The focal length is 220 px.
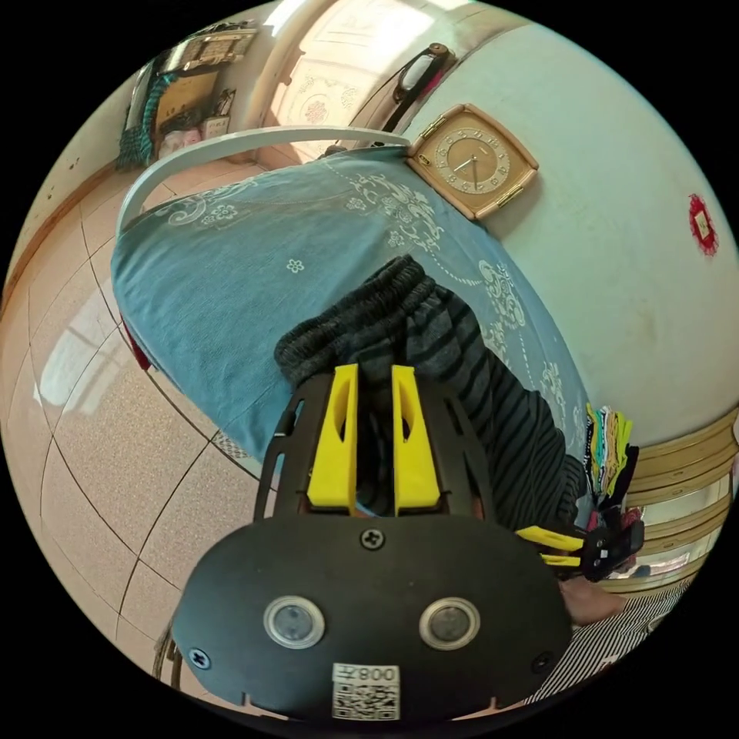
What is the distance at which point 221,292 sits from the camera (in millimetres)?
219

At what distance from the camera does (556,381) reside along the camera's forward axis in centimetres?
68.0

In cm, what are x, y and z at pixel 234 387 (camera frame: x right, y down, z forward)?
(-15.3, 1.3, 21.1)

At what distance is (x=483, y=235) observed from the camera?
0.694 metres

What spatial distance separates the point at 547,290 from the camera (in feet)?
2.614

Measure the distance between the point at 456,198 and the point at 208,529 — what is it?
162.6 cm

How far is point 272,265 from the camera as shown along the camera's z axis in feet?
0.862

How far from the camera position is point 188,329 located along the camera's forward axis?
0.192 metres

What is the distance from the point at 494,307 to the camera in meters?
0.552

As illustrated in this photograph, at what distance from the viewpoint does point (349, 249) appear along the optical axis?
1.122 ft

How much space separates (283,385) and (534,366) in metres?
0.724

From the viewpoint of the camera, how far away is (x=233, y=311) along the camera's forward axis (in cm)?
22.4

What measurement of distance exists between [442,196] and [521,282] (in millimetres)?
481

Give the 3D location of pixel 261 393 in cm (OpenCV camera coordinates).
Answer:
(-12.6, 2.0, 22.6)

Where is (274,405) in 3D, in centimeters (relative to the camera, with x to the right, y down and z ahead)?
(-11.2, 3.3, 23.1)

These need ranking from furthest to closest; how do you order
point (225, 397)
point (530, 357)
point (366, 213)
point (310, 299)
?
point (530, 357) → point (366, 213) → point (310, 299) → point (225, 397)

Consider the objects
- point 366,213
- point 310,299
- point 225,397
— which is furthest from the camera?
point 366,213

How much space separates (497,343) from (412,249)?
0.315 meters

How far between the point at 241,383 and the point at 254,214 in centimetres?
27.9

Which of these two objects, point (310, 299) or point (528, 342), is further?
point (528, 342)

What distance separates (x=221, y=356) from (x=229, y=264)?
13.0cm

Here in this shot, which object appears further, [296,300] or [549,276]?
[549,276]

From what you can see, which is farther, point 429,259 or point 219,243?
point 429,259
